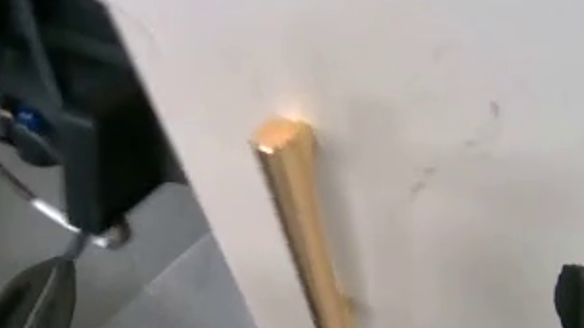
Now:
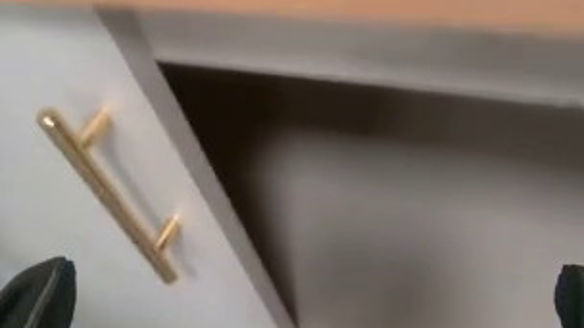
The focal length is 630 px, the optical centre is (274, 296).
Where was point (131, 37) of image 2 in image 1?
out of view
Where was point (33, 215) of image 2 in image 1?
out of view
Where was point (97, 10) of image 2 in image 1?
out of view
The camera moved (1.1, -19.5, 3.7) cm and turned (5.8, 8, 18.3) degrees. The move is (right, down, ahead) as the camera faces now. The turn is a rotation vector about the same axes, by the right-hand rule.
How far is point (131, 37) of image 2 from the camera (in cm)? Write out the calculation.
Match in image 1: out of view, so can't triangulate
Estimated depth ≈ 26.7 cm
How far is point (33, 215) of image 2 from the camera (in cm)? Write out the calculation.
Match in image 1: out of view, so can't triangulate
Estimated depth ≈ 49.6 cm
